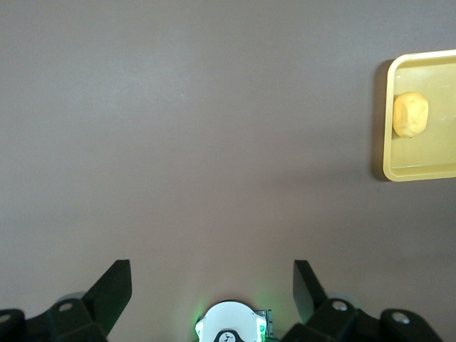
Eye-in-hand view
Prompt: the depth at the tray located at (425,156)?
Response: 61.3 cm.

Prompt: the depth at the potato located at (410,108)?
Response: 54.9 cm.

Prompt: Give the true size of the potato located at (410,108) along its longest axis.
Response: 9.1 cm.

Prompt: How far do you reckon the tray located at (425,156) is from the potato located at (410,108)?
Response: 13.4 cm.

